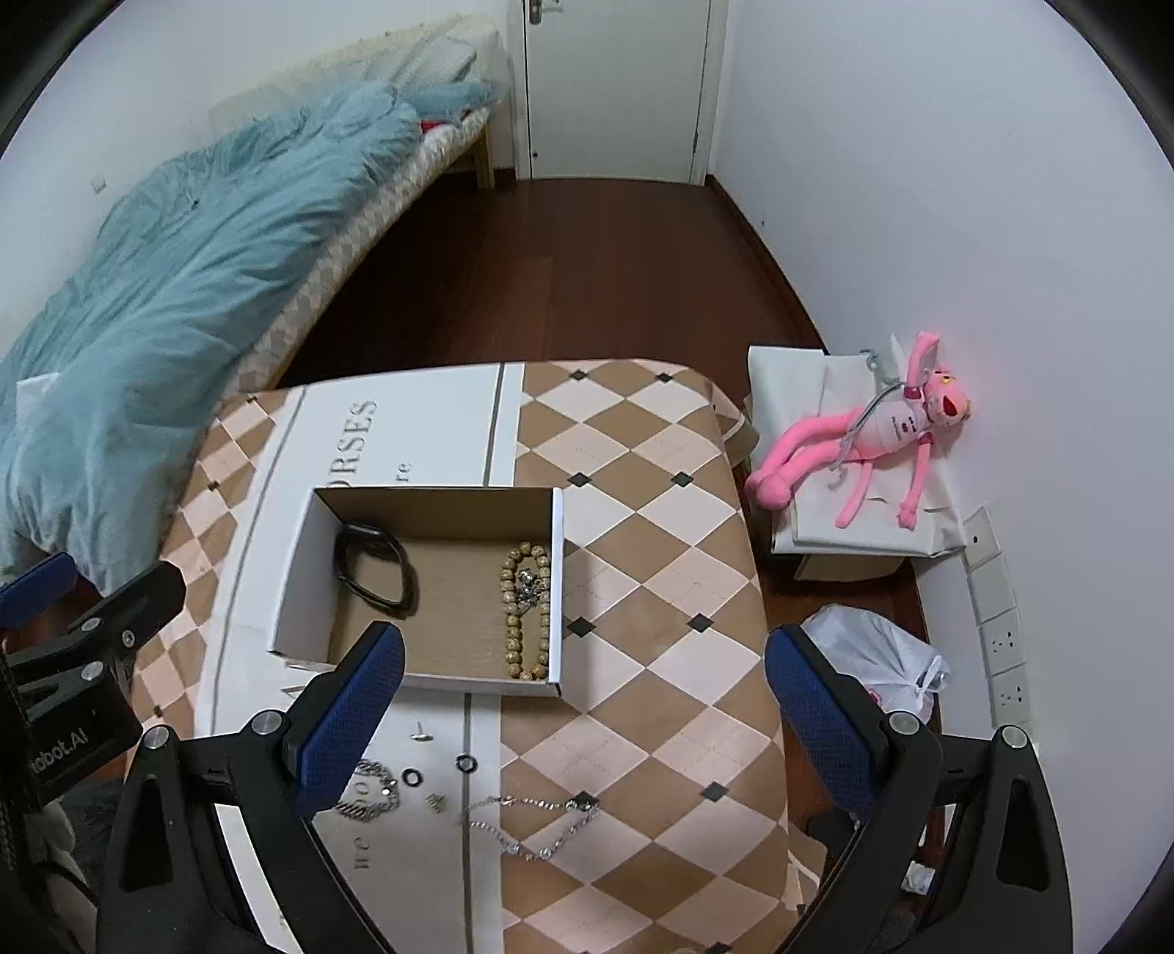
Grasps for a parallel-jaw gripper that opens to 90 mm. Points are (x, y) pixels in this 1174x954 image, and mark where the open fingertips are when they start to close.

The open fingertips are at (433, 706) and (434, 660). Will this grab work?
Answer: Yes

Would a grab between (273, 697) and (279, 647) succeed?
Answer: No

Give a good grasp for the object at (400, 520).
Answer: [[409, 700], [412, 660]]

